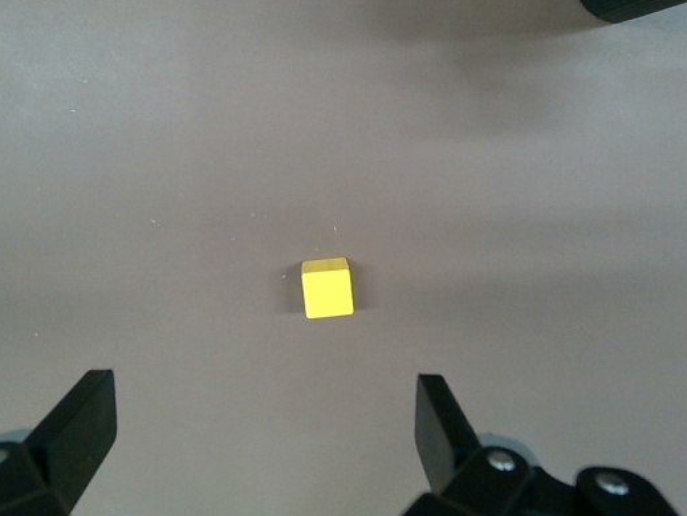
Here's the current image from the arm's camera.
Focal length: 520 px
the block lateral position vs fingertips	0.037 m right
the block distance from viewpoint	0.525 m
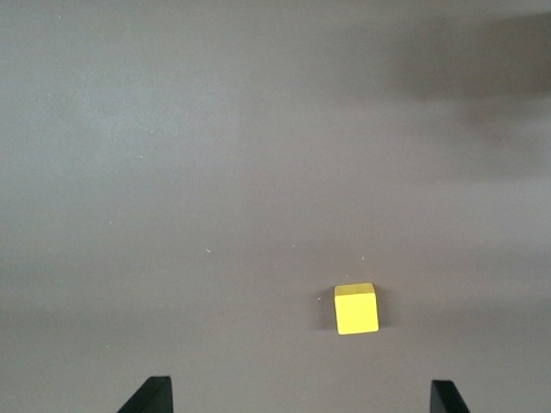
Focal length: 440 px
the yellow block lateral position vs fingertips	0.040 m right
the yellow block distance from viewpoint	0.528 m
